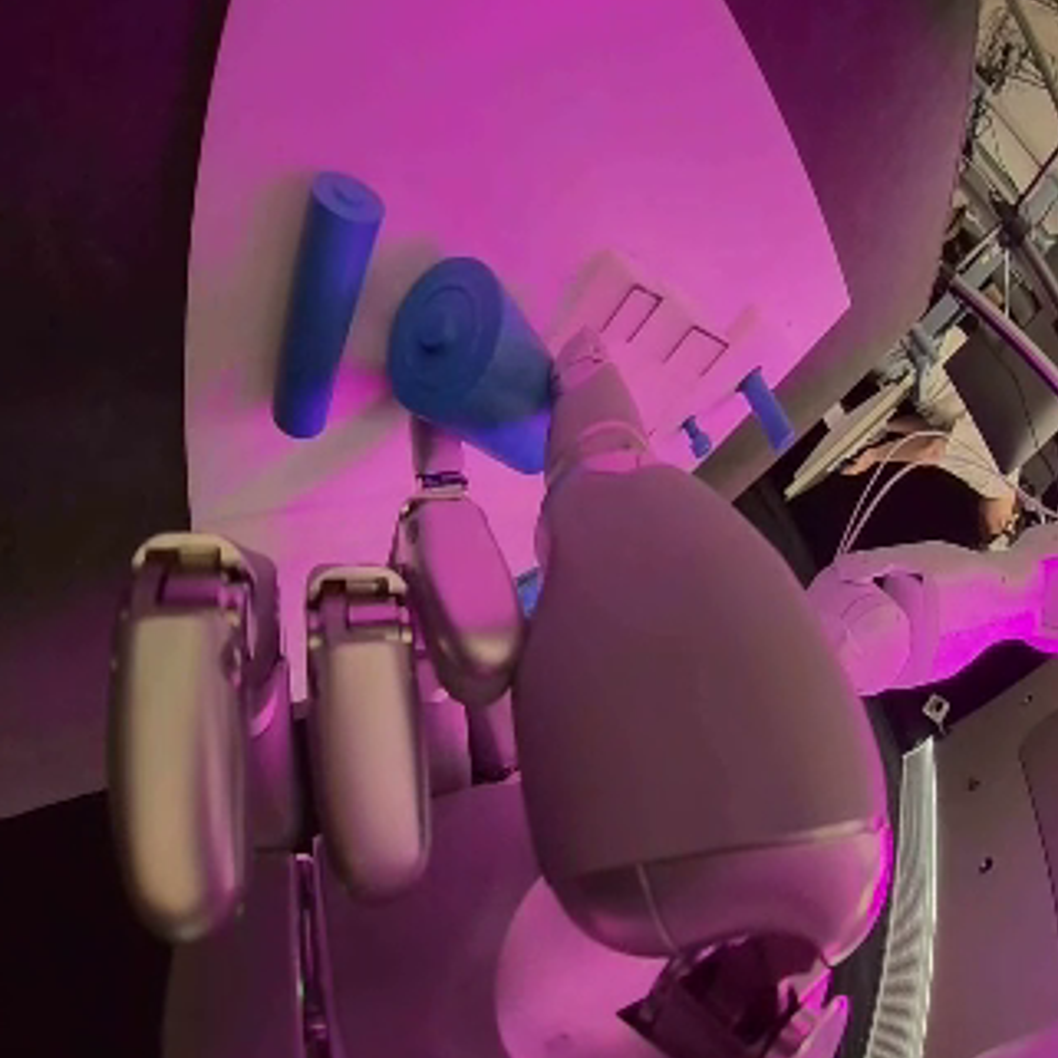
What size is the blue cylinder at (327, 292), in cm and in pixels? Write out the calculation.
Physical span ≈ 5.4 cm
Edges: (298, 438), (350, 179)
Apparent span = √((350 − 298)² + (438 − 179)²) = 264 px
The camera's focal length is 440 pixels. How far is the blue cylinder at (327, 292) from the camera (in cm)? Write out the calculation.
Distance = focal length × physical span ÷ apparent span = 440 × 5.4 ÷ 264 = 9.0 cm
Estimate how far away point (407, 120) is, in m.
0.072
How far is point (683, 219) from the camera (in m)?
0.135
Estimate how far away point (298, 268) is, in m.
0.079
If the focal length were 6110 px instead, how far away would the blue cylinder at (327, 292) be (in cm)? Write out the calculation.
Distance = focal length × physical span ÷ apparent span = 6110 × 5.4 ÷ 264 = 125.0 cm
